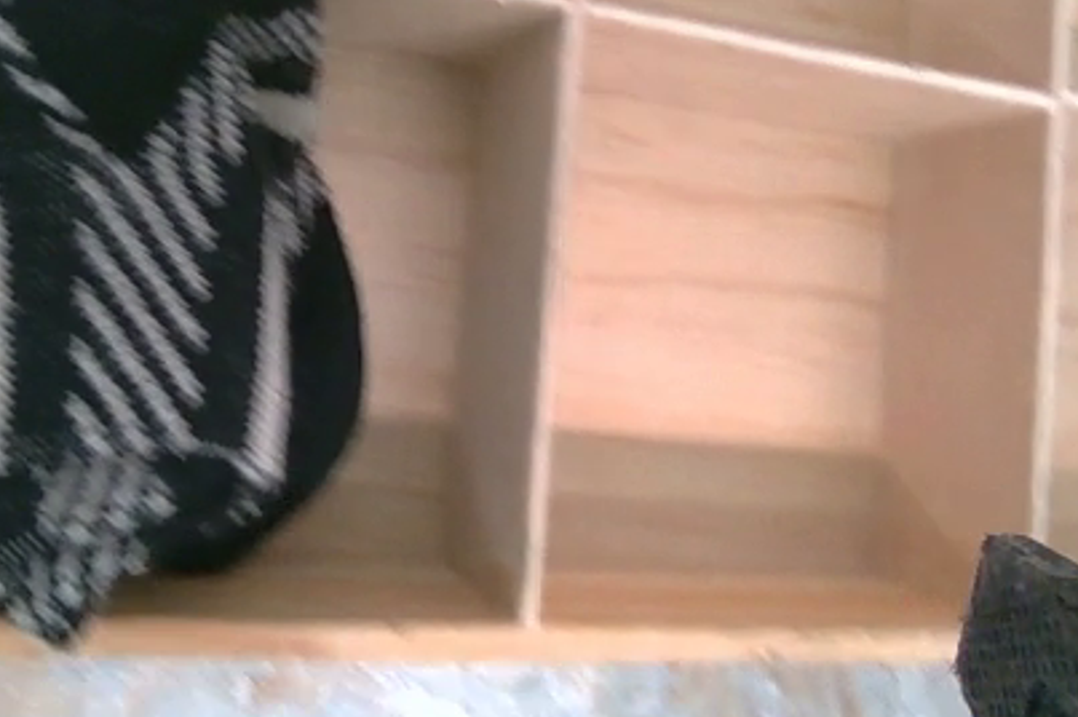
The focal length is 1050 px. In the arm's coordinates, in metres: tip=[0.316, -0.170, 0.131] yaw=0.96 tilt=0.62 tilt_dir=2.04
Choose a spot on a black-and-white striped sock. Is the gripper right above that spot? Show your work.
Black-and-white striped sock: at (105, 231)
Where the gripper would land: (295, 460)
Gap right in the picture ≈ -0.031 m
Gap up in the picture ≈ 0.038 m
Picture right, in the arm's axes = (cos(yaw), sin(yaw)) = (cos(0.96), sin(0.96)) = (0.574, 0.819)
Picture up, in the arm's axes = (-sin(yaw), cos(yaw)) = (-0.819, 0.574)
Move = gap right · picture right + gap up · picture up = -0.031 · (0.574, 0.819) + 0.038 · (-0.819, 0.574) = (-0.049, -0.004) m
New position = tip + move = (0.316, -0.170) + (-0.049, -0.004) = (0.267, -0.174) m
Length of the move = √((-0.049)² + (-0.004)²) = 0.049 m
Lined up (within 0.02 m)? 0.049 ≥ 0.02, so no
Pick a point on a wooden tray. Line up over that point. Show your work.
Wooden tray: at (522, 287)
Where the gripper would land: (295, 460)
Gap right in the picture ≈ 0.042 m
Gap up in the picture ≈ 0.029 m
Picture right, in the arm's axes = (cos(yaw), sin(yaw)) = (cos(0.96), sin(0.96)) = (0.574, 0.819)
Picture up, in the arm's axes = (-sin(yaw), cos(yaw)) = (-0.819, 0.574)
Move = gap right · picture right + gap up · picture up = 0.042 · (0.574, 0.819) + 0.029 · (-0.819, 0.574) = (0.000, 0.051) m
New position = tip + move = (0.316, -0.170) + (0.000, 0.051) = (0.316, -0.119) m
Length of the move = √(0.000² + 0.051²) = 0.051 m
Lined up to begin with (within 0.02 m)? 0.051 ≥ 0.02, so no
